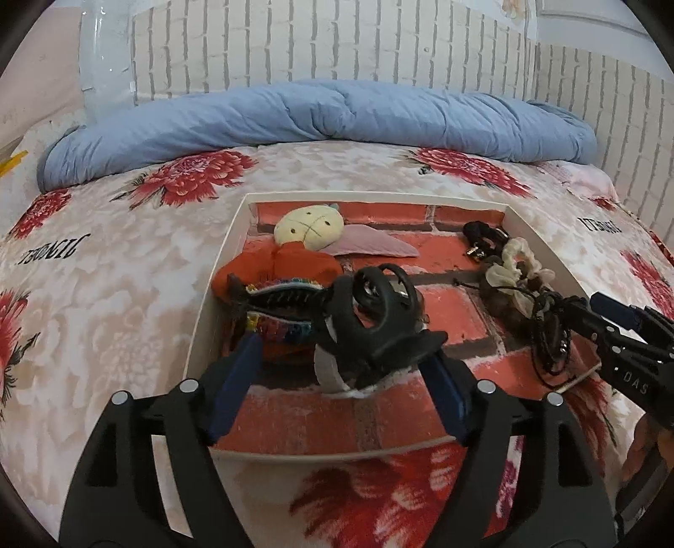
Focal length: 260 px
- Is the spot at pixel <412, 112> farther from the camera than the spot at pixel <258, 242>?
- Yep.
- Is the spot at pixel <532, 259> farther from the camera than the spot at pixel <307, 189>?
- Nope.
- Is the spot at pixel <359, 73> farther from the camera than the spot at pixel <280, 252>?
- Yep.
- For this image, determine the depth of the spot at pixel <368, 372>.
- Along the camera's viewing axis, the spot at pixel <368, 372> is 9.7 centimeters out.
